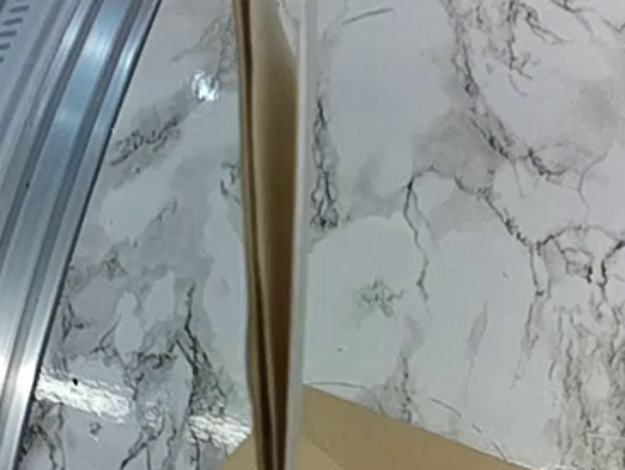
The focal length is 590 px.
The distance between the lens and point (x=320, y=253) is 249 mm.
The distance between the lens and point (x=540, y=110) is 260 mm.
The distance between the lens and point (x=139, y=45) is 313 mm.
The distance between the lens and point (x=620, y=267) is 228 mm.
